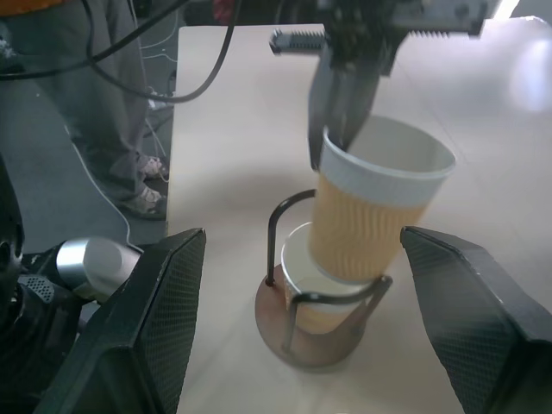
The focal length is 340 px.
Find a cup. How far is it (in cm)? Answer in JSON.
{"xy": [378, 185], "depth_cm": 15.5}
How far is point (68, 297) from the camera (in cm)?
42.9
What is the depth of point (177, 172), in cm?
42.1
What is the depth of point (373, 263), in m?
0.197
